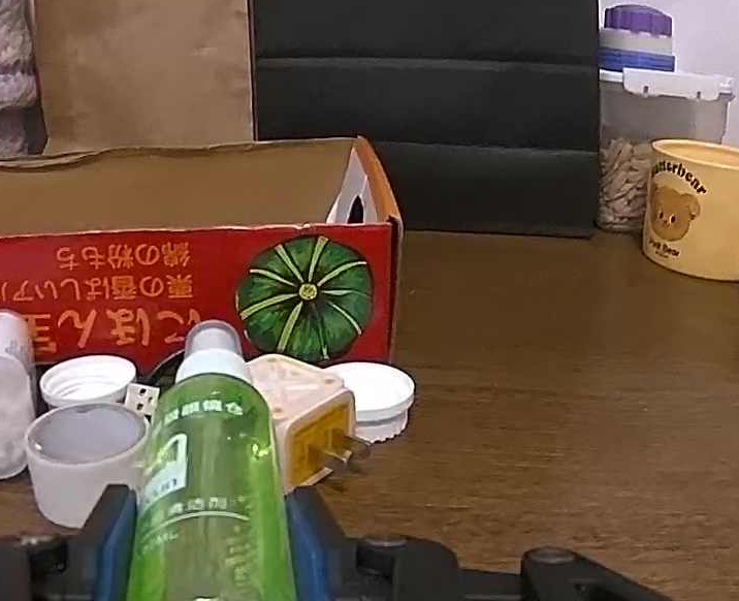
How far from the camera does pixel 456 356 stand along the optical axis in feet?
1.201

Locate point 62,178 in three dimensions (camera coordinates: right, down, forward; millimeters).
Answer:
(-221, -91, 522)

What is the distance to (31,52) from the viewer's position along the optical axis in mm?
616

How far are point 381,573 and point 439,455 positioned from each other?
0.627ft

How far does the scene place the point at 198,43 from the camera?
58.6cm

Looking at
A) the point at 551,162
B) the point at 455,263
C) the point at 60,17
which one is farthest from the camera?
the point at 60,17

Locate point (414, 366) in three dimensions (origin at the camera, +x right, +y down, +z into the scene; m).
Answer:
(0.021, 0.030, 0.358)

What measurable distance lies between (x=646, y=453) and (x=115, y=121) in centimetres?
50.8

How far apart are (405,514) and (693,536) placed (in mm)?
101

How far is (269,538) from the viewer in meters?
0.116

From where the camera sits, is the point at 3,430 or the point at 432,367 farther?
the point at 432,367

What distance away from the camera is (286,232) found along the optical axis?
31.6cm

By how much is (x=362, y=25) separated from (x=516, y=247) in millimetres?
191

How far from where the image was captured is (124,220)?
0.537 metres

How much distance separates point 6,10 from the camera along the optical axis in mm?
575

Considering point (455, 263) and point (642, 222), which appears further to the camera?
point (642, 222)

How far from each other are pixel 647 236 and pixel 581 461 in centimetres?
27.7

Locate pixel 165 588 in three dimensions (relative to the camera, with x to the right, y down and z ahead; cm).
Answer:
(-2.8, 4.1, 10.1)

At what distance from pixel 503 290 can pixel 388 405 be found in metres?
0.183

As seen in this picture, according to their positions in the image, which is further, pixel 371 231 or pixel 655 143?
pixel 655 143

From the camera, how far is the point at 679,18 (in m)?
0.607

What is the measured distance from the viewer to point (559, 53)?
0.518m

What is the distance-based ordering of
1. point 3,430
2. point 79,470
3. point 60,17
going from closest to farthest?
point 79,470 → point 3,430 → point 60,17
